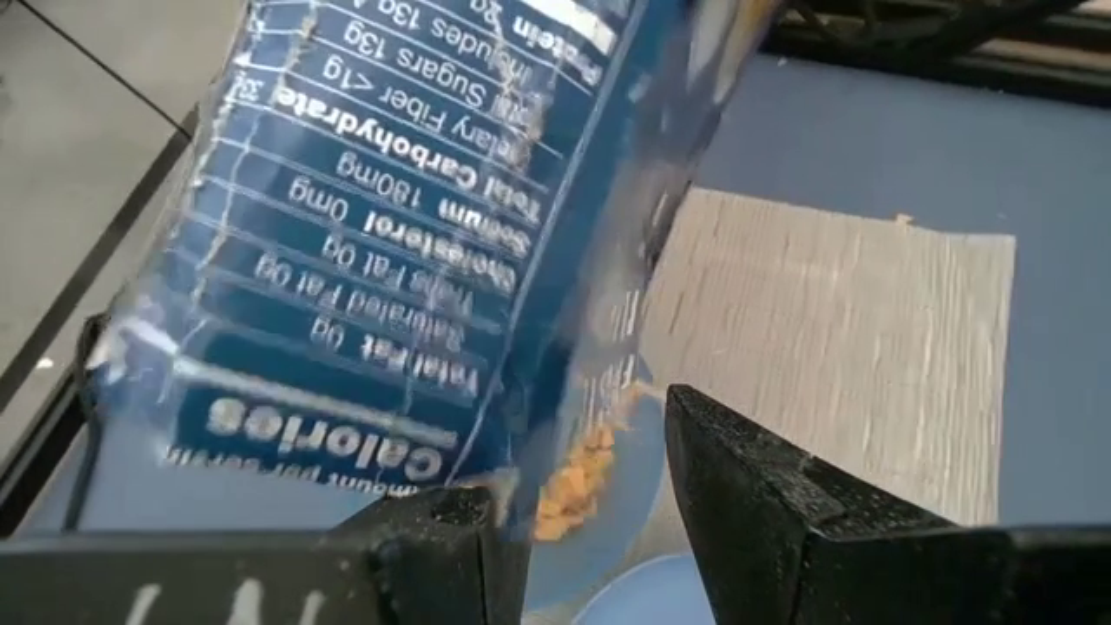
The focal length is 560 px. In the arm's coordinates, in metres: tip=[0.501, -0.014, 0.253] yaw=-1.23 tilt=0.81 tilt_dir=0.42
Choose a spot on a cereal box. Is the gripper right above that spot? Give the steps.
Cereal box: pixel (400, 242)
Where the gripper would land: (613, 528)
Error right in the image ≈ -0.027 m
Error up in the image ≈ 0.011 m
Image right, in the arm's axes = (cos(yaw), sin(yaw)) = (cos(-1.23), sin(-1.23)) = (0.334, -0.942)
Image up, in the arm's axes = (-sin(yaw), cos(yaw)) = (0.942, 0.334)
Move = error right · image right + error up · image up = -0.027 · (0.334, -0.942) + 0.011 · (0.942, 0.334) = (0.001, 0.029) m
Target = tip + move = (0.501, -0.014) + (0.001, 0.029) = (0.502, 0.015) m
Length of the move = √(0.001² + 0.029²) = 0.029 m
Lined up (within 0.02 m)? 0.029 ≥ 0.02, so no
